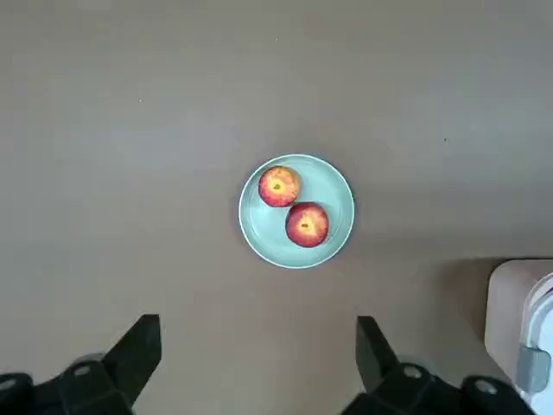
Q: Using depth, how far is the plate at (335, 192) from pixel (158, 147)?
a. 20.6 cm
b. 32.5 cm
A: b.
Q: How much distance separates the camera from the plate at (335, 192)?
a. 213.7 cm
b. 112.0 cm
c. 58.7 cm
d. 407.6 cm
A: c.
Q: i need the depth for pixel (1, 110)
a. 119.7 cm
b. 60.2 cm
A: b.
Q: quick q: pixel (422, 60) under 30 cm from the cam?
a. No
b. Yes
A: a.
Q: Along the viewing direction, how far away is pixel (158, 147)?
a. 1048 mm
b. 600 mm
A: b.
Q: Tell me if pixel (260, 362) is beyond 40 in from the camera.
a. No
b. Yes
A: a.
